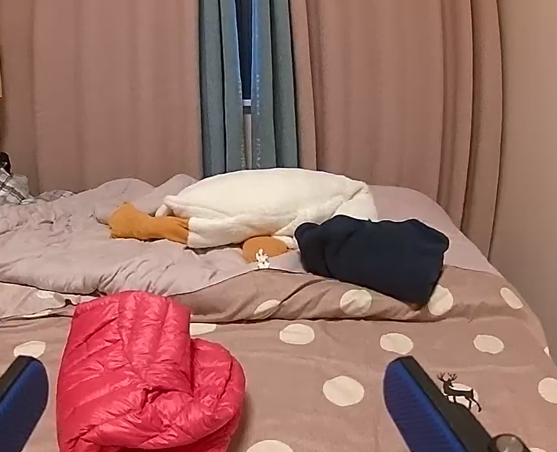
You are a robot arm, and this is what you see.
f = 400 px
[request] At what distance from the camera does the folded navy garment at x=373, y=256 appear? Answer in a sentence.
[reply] The folded navy garment at x=373, y=256 is at a depth of 0.85 meters.
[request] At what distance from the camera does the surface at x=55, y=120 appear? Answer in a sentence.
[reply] The surface at x=55, y=120 is at a depth of 1.60 meters.
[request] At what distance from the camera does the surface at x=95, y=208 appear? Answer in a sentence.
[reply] The surface at x=95, y=208 is at a depth of 1.35 meters.
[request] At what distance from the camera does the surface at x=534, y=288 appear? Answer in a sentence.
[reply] The surface at x=534, y=288 is at a depth of 1.28 meters.
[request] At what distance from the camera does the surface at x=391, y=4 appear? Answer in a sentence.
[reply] The surface at x=391, y=4 is at a depth of 1.40 meters.
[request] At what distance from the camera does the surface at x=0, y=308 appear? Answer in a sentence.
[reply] The surface at x=0, y=308 is at a depth of 0.79 meters.
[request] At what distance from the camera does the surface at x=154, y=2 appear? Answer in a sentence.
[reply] From where the picture was taken, the surface at x=154, y=2 is about 1.44 meters away.
